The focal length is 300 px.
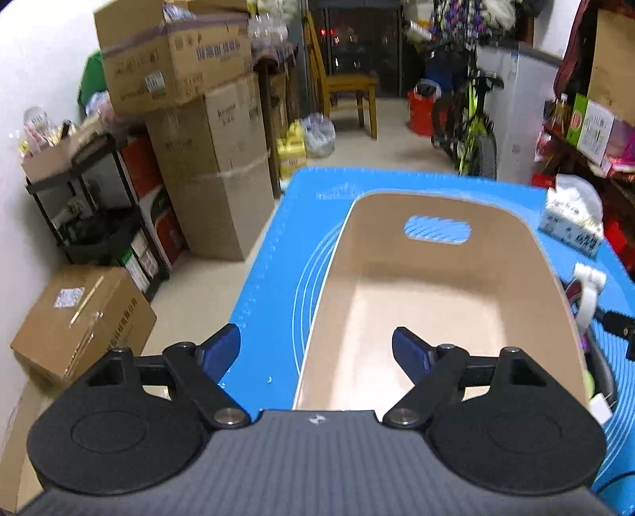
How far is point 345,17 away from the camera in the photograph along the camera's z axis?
7.134ft

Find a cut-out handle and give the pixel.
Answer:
(437, 230)

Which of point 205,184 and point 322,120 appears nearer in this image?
point 205,184

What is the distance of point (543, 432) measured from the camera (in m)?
0.042

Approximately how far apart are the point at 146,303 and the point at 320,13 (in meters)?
2.889

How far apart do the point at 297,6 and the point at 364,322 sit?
5.972 feet

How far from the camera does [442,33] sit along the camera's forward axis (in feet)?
4.559

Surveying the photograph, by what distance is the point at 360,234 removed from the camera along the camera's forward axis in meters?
0.337

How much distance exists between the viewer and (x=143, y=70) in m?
0.550

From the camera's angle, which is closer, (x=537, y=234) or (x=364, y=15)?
(x=537, y=234)

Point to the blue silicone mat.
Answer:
(278, 258)

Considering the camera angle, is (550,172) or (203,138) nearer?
(203,138)

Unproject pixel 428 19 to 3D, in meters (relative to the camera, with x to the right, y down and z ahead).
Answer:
(0.861, -1.883, 1.629)

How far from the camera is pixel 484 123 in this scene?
34.21 inches

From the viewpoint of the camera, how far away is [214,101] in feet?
2.386

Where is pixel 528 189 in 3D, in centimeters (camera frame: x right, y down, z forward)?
(47.1, -15.6, 52.8)

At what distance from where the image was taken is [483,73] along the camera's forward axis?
2.153ft

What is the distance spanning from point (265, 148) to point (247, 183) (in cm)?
22.4

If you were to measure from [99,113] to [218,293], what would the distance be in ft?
2.397
